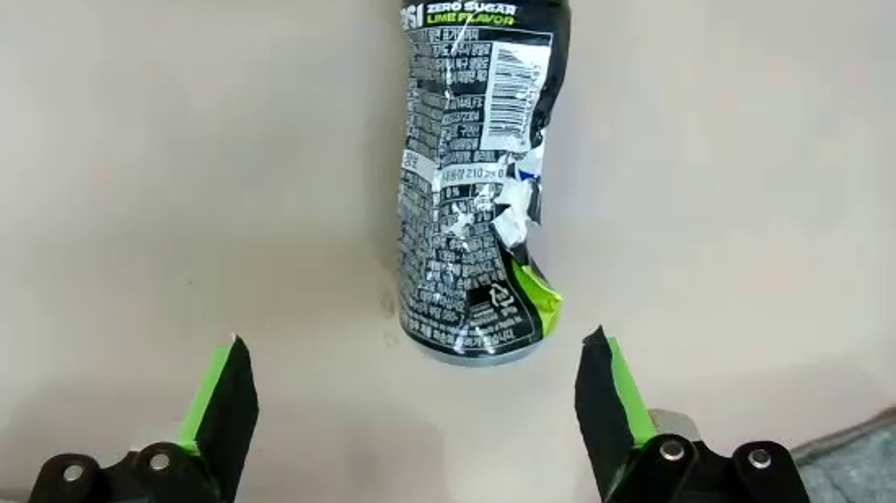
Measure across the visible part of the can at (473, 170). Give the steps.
Physical size ≈ 4.3 cm
Edges: (401, 169), (541, 172)
Size in pixels = √((541 - 401)² + (172 - 169)²) = 140 px
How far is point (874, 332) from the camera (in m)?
0.253
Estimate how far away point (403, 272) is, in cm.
18.8
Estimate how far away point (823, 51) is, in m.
0.211
